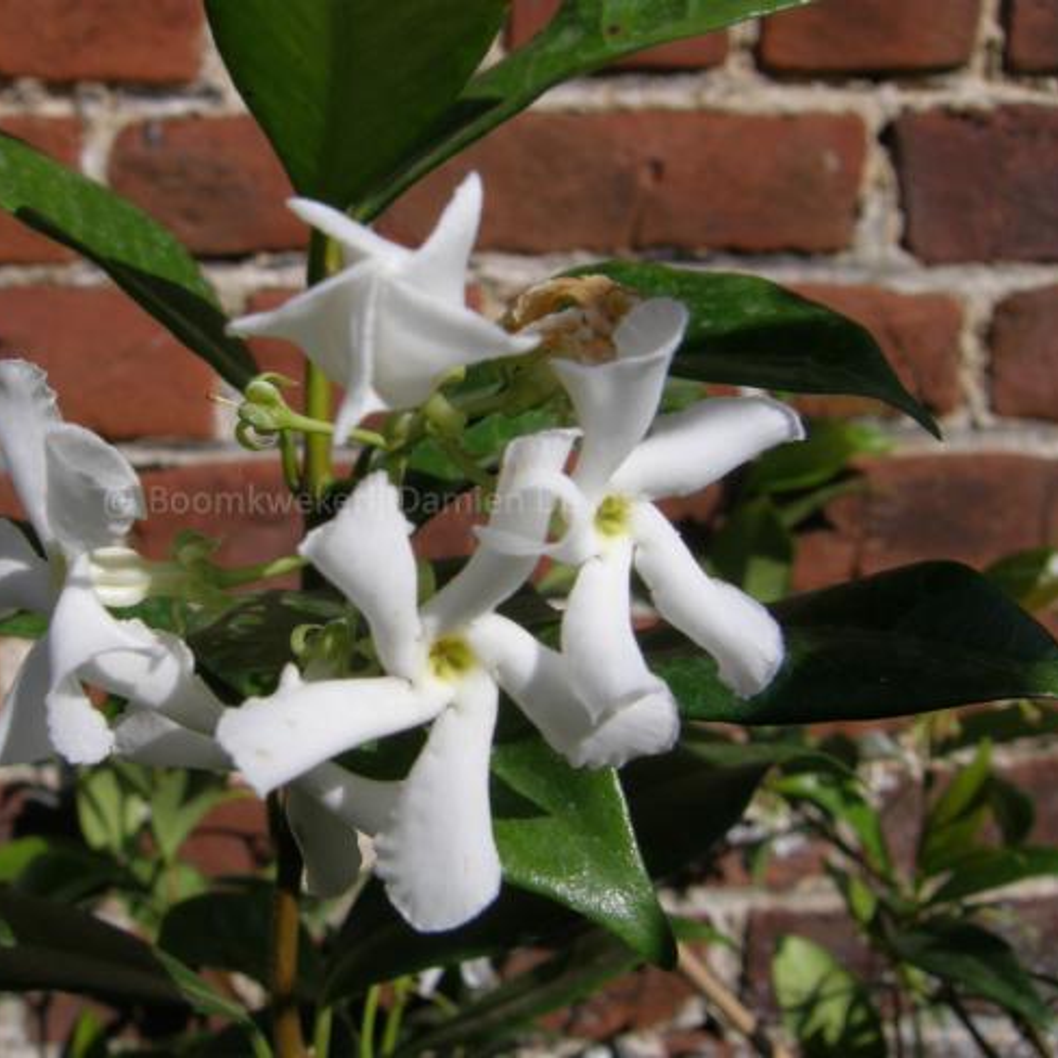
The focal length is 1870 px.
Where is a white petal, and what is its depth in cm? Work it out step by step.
Position in the image: (445, 820)
Edges: (426, 931), (471, 677)
Apparent span = √((471 − 426)² + (931 − 677)²) = 258 px
True span ≈ 1.7 cm
Depth = focal length × true span / apparent span = 1870 × 1.7 / 258 = 12.3 cm
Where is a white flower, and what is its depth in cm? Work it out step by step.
Position in the image: (421, 692)
Edges: (391, 900), (517, 441)
Apparent span = √((517 − 391)² + (900 − 441)²) = 476 px
True span ≈ 3.2 cm
Depth = focal length × true span / apparent span = 1870 × 3.2 / 476 = 12.6 cm
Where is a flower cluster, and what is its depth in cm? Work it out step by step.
Position in the image: (378, 573)
Edges: (20, 671), (794, 436)
Apparent span = √((794 − 20)² + (671 − 436)²) = 809 px
True span ≈ 5.5 cm
Depth = focal length × true span / apparent span = 1870 × 5.5 / 809 = 12.7 cm
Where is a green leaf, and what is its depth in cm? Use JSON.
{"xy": [53, 215], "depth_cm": 15.5}
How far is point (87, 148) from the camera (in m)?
0.227
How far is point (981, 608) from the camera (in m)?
0.140
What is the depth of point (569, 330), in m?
0.136
